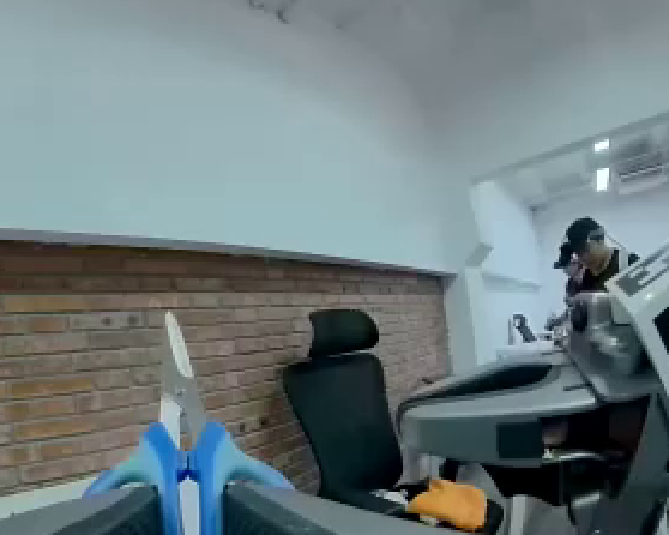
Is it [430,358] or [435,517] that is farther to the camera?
[430,358]

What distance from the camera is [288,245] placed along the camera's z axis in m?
1.552

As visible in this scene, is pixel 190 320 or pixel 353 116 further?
pixel 353 116

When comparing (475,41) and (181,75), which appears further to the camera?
(475,41)

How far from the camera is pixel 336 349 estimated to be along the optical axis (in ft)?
5.008

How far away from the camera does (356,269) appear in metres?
2.208

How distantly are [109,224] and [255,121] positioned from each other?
922mm

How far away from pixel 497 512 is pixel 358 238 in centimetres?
139.9

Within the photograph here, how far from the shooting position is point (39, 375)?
0.745 metres

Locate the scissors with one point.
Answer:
[190, 495]

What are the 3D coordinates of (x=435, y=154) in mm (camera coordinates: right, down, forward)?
(974, -1052, 3575)

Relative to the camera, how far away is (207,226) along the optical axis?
4.007ft

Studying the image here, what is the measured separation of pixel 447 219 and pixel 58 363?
3206mm

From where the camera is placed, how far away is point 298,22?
2304mm

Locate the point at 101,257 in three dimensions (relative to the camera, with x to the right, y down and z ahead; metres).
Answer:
(-0.731, -0.047, 0.994)

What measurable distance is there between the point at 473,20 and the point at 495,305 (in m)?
2.898

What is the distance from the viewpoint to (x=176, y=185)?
1.155 m

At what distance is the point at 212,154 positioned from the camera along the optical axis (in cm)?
133.3
